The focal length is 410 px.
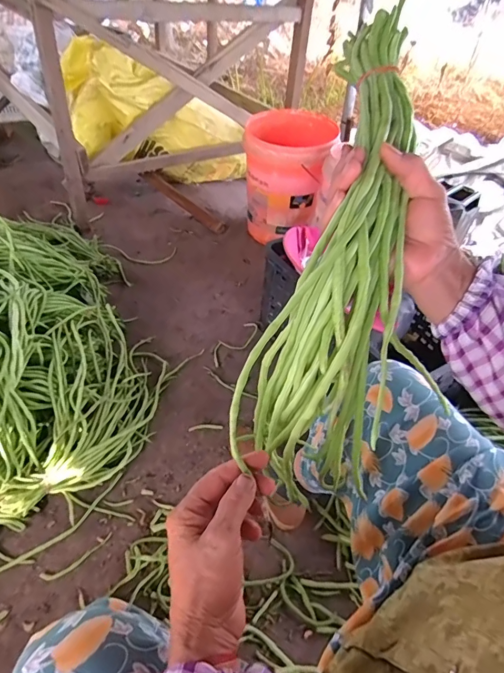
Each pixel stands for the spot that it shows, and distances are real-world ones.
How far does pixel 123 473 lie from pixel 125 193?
1203mm

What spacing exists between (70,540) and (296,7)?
175.4cm

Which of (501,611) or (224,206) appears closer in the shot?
(501,611)

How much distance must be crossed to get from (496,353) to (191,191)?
1525 mm

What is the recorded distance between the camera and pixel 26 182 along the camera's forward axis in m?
1.65

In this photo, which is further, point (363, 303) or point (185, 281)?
point (185, 281)

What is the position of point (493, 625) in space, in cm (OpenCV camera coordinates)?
(14.5, 17.3, 24.4)

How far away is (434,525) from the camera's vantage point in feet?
1.31

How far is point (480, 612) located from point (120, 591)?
1.960 feet

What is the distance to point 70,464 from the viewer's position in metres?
0.76

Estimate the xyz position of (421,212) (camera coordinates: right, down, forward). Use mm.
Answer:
(131, -96, 318)

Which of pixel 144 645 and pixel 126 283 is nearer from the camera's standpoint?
pixel 144 645

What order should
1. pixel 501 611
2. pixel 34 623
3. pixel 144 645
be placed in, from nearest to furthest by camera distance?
pixel 501 611 → pixel 144 645 → pixel 34 623

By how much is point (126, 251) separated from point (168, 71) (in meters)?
0.58

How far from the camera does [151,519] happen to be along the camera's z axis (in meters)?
0.76

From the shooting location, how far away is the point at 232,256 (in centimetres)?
138.7

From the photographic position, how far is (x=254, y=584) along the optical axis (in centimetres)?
69.5

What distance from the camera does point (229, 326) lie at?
1.15 metres

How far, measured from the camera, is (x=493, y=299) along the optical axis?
12.32 inches

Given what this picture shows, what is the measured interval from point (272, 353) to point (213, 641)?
214 millimetres

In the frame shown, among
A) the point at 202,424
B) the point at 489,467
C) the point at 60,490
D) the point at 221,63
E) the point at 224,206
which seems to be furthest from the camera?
the point at 224,206

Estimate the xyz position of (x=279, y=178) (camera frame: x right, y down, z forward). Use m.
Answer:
(0.084, -0.492, 1.278)

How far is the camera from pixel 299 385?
0.35 m
